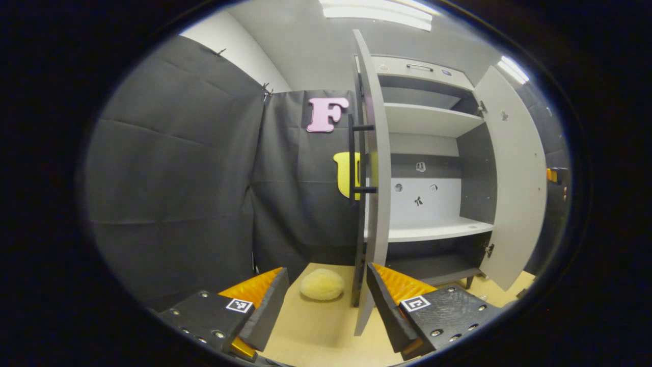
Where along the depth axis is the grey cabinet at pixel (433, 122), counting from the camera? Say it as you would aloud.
Fifty-one centimetres.

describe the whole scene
A two-fingered gripper points at a tall cabinet with shelves on the right, while black fabric covers the walls on the left. A pink letter F and a yellow letter-like shape are on the black backdrop. A fuzzy yellow oval object lies on the light wood-coloured surface between the fingers.

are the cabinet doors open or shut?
Open

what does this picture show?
A fisheye view from a gripper with two orange-tipped fingers, facing a grey and white cabinet next to walls covered in black fabric.

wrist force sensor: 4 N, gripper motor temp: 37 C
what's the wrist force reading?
4 N

